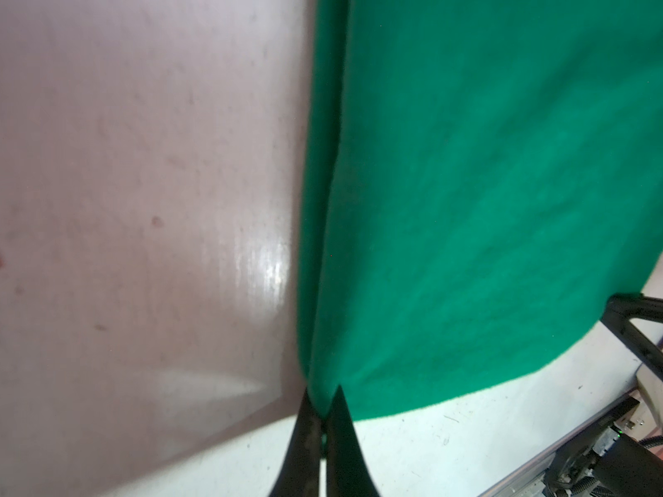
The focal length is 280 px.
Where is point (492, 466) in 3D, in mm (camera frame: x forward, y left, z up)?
(227, -126, -160)

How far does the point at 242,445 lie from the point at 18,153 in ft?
0.300

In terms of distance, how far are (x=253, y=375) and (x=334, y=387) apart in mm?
26

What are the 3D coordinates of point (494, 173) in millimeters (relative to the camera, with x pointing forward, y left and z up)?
(73, -42, 18)

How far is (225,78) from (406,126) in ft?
0.124

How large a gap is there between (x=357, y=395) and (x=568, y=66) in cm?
10.7

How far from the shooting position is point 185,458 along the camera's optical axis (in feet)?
0.268

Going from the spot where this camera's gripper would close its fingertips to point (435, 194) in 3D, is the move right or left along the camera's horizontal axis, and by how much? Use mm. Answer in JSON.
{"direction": "right", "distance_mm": 31}

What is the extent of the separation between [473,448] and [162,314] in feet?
0.703

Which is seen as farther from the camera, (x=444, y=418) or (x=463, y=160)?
(x=444, y=418)

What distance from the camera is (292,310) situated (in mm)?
81

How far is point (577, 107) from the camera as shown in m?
0.076

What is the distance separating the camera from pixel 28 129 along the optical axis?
42 mm

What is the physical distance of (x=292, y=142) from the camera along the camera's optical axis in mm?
61

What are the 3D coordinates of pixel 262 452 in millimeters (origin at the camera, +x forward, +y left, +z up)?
(96, 24, -66)

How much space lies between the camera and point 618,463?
0.327 metres

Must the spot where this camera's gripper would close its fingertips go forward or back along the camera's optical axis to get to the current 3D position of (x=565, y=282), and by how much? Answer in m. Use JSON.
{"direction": "forward", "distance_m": 0.031}

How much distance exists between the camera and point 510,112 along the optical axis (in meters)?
0.067

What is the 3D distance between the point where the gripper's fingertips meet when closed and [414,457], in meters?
0.095

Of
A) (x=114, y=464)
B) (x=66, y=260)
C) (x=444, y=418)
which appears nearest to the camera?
(x=66, y=260)

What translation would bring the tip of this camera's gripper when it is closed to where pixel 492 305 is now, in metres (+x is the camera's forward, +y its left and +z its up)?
(0.007, -0.061, 0.031)

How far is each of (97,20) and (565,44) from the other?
9.4 centimetres

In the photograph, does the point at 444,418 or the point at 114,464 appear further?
the point at 444,418

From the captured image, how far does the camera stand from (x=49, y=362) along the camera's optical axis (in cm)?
5.6

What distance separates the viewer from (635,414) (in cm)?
39.5

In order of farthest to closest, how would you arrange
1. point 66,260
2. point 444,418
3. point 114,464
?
point 444,418 > point 114,464 > point 66,260

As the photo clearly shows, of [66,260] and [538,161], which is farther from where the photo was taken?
[538,161]
